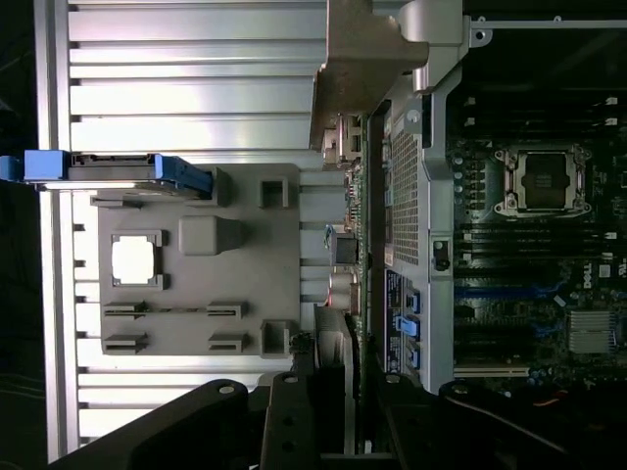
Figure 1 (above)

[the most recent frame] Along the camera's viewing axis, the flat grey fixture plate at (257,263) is 41.8 cm out.
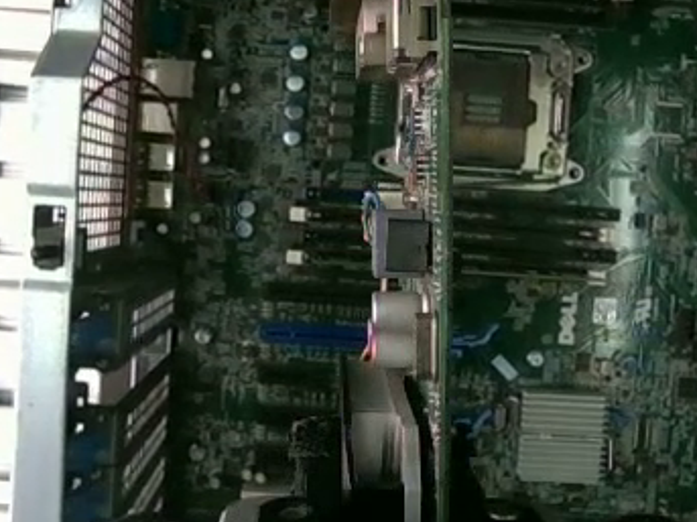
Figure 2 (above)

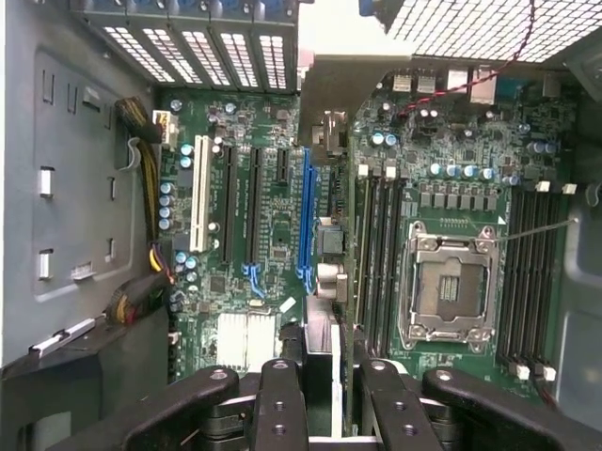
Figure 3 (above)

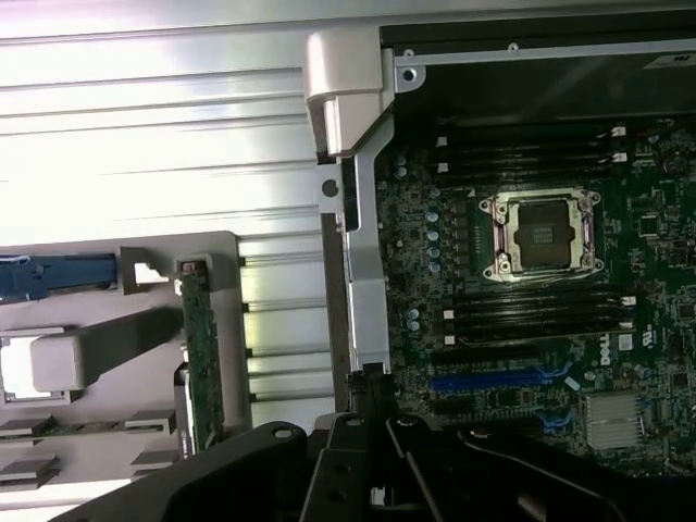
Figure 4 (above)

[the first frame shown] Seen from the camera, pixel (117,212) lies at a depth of 41.5 cm.
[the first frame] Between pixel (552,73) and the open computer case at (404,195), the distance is 18.9 cm.
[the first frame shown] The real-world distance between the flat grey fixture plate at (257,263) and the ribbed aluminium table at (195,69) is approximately 22.3 cm.
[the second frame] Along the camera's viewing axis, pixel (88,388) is 28.9 cm out.
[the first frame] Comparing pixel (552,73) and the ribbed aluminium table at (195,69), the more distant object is the ribbed aluminium table at (195,69).
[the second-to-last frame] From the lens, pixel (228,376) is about 10.1 cm away.
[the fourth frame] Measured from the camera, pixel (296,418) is 37.4 cm away.
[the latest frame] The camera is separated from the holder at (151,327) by 32.9 cm.
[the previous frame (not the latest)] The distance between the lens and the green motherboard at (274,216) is 28.8 cm.
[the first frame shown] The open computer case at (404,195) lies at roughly 32.1 cm from the camera.
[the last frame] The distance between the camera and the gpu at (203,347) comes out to 31.3 cm.
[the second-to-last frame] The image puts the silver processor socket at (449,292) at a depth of 29.1 cm.
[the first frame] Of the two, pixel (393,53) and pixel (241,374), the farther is pixel (241,374).
